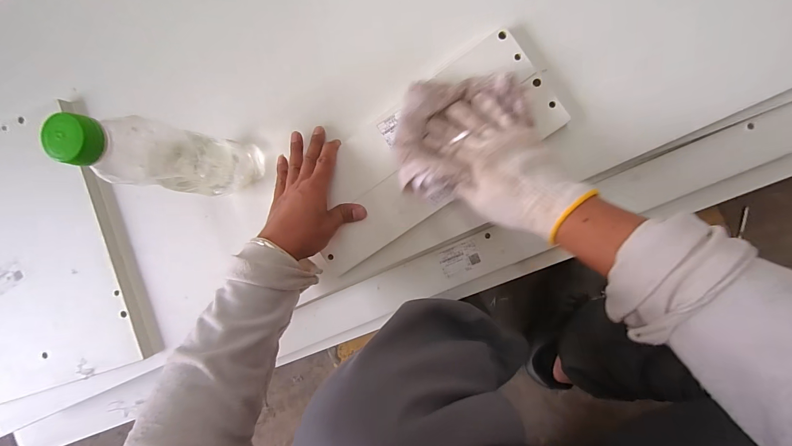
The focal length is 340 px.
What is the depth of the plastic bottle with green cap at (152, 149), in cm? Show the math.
Opposite edges: (39, 138), (264, 169)
True span ≈ 24.9 cm
Span in the image = √((264 - 39)² + (169 - 138)²) = 227 px
Distance = focal length × true span / span in the image = 340 × 24.9 / 227 = 37.3 cm
